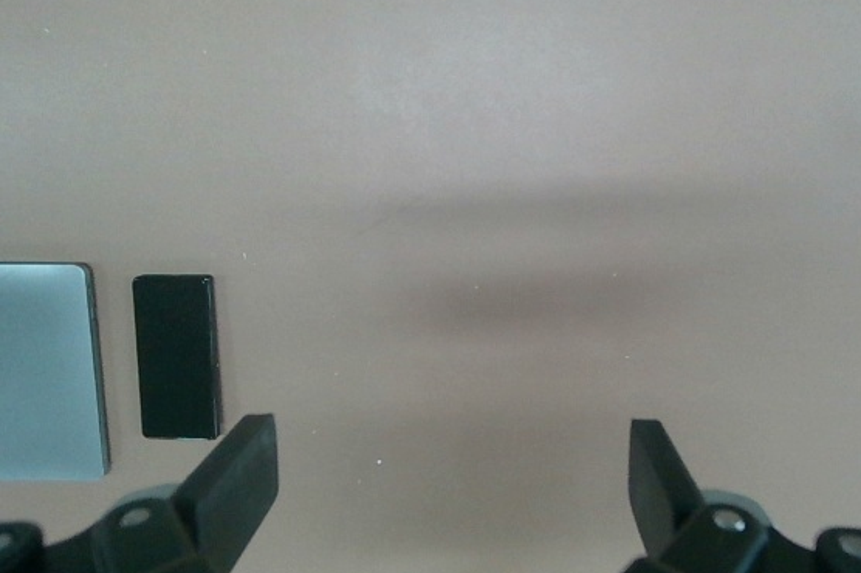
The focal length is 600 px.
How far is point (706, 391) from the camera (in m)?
0.564
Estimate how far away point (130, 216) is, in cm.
54.3
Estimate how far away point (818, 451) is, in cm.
57.2
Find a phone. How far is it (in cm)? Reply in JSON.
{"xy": [175, 356], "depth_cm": 55.1}
